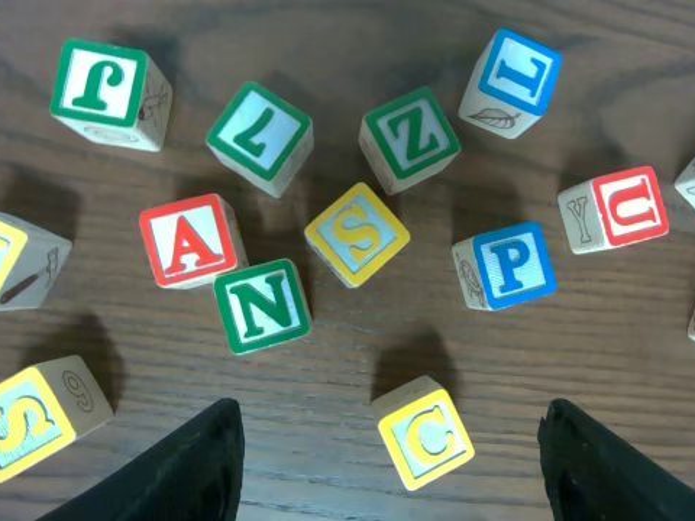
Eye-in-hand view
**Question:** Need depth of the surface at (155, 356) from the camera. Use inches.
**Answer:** 8

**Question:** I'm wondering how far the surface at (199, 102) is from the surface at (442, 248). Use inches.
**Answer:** 5

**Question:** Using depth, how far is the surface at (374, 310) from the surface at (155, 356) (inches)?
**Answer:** 4

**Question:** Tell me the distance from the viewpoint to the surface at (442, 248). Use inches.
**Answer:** 8

